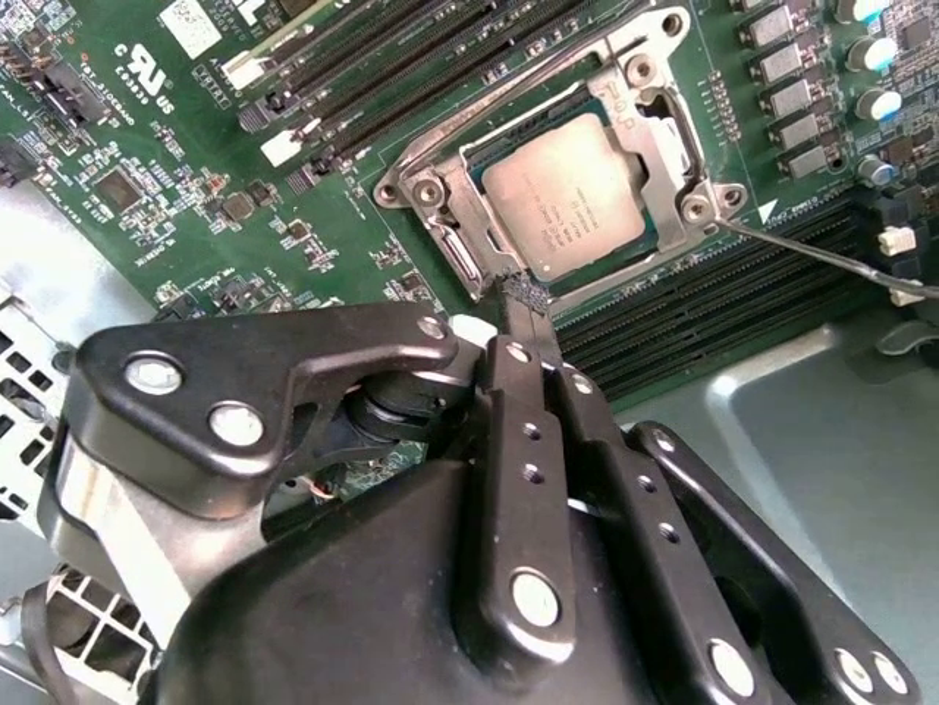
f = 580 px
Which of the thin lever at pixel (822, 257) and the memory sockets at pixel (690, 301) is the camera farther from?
memory sockets

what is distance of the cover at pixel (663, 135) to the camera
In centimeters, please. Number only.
16.4

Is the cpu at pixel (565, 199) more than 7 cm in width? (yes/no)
no

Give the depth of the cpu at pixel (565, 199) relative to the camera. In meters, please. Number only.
0.176

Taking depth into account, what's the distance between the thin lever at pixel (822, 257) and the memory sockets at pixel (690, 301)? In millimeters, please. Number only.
51

